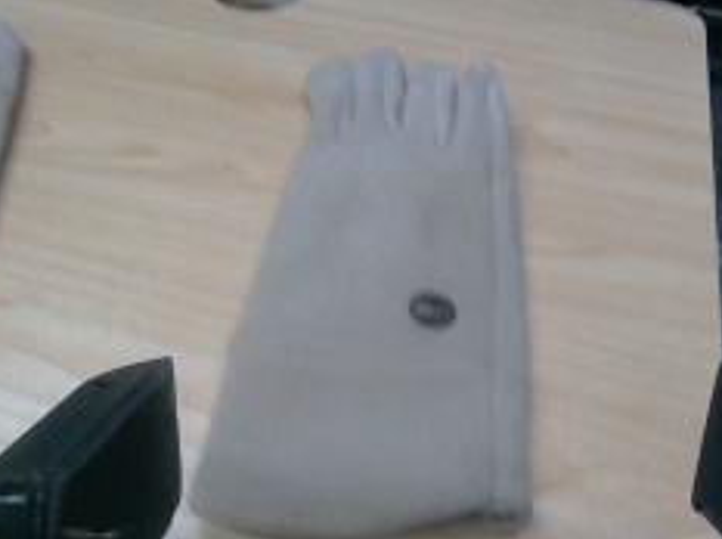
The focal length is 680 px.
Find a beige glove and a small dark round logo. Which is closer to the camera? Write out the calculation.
Beige glove: pixel (370, 422), depth ≈ 18.2 cm
Small dark round logo: pixel (432, 311), depth ≈ 20.6 cm
Comparison: 18.2 < 20.6
Closer to the camera: beige glove
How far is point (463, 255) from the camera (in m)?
0.224
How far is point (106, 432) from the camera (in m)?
0.074
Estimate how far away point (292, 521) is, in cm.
17.0
